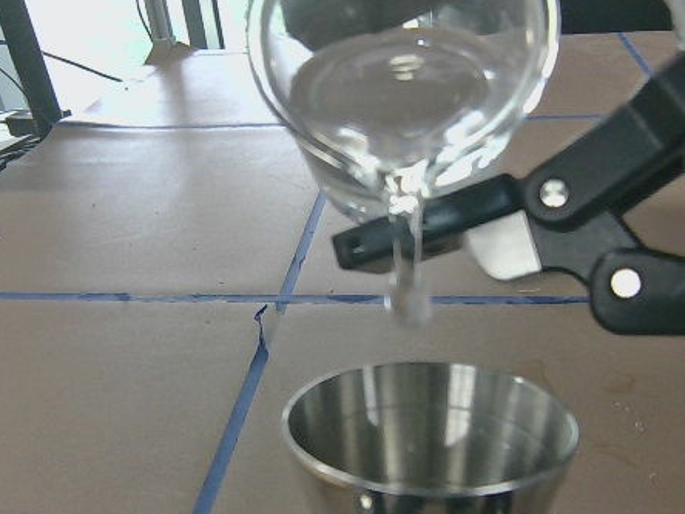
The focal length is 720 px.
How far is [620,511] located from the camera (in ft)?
1.211

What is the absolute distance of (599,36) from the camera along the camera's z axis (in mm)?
1182

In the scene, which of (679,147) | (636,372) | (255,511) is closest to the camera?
(679,147)

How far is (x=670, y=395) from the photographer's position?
440 mm

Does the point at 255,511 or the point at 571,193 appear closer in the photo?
the point at 571,193

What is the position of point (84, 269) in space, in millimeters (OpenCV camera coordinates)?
(-230, 11, 648)

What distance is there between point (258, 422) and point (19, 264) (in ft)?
1.098

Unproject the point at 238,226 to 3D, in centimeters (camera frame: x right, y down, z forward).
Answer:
(-10.0, -3.0, 69.5)

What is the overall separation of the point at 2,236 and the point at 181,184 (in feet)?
0.611

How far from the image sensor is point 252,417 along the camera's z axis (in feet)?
1.505

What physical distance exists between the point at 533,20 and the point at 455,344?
1.320 feet

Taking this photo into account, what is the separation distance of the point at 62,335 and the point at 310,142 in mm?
480

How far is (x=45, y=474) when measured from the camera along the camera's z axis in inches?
16.99

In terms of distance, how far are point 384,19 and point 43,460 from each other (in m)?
0.400

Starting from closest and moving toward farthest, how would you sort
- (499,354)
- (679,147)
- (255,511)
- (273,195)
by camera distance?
(679,147) < (255,511) < (499,354) < (273,195)

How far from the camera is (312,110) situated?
0.132 meters

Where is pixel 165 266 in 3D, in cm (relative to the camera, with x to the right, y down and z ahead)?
(-15.6, 0.8, 63.8)

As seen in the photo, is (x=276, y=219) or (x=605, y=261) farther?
(x=276, y=219)

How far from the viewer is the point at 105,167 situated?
0.855 metres

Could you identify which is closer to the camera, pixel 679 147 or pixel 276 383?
pixel 679 147

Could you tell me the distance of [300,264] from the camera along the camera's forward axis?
2.039 ft

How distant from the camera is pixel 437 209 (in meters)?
0.140

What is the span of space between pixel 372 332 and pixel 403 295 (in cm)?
35.4
